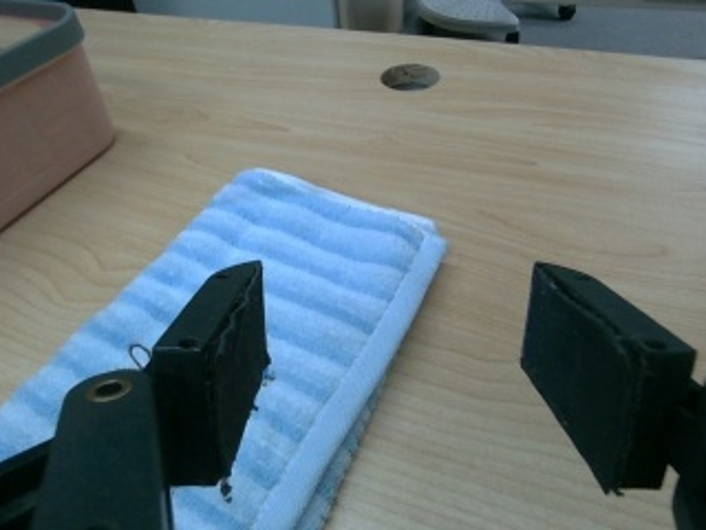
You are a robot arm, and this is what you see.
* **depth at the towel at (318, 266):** 23.1 cm
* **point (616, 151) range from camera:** 30.7 cm
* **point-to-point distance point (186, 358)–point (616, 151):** 31.9 cm
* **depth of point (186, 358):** 6.8 cm
